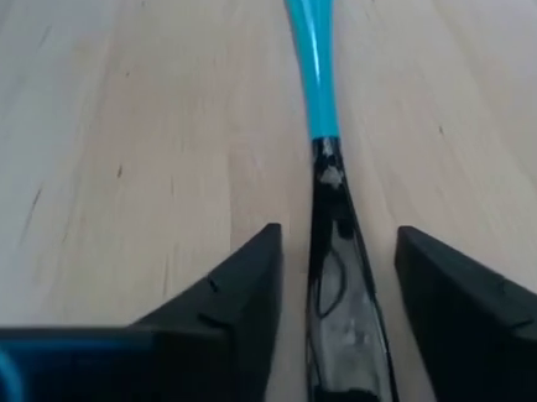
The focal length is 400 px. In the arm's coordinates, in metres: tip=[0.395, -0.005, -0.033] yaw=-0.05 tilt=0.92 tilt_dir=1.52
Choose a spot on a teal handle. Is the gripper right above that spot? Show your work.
Teal handle: pixel (312, 57)
Where the gripper would land: (346, 246)
Offset right in the picture: about -0.009 m
Offset up in the picture: about 0.059 m
Picture right, in the arm's axes = (cos(yaw), sin(yaw)) = (cos(-0.05), sin(-0.05)) = (0.999, -0.050)
Picture up, in the arm's axes = (-sin(yaw), cos(yaw)) = (0.050, 0.999)
Move = offset right * picture right + offset up * picture up = -0.009 * (0.999, -0.050) + 0.059 * (0.050, 0.999) = (-0.006, 0.059) m
Target = tip + move = (0.395, -0.005) + (-0.006, 0.059) = (0.389, 0.054) m
Length of the move = sqrt((-0.006)^2 + 0.059^2) = 0.059 m
Lined up (within 0.02 m)? 0.059 >= 0.02, so no
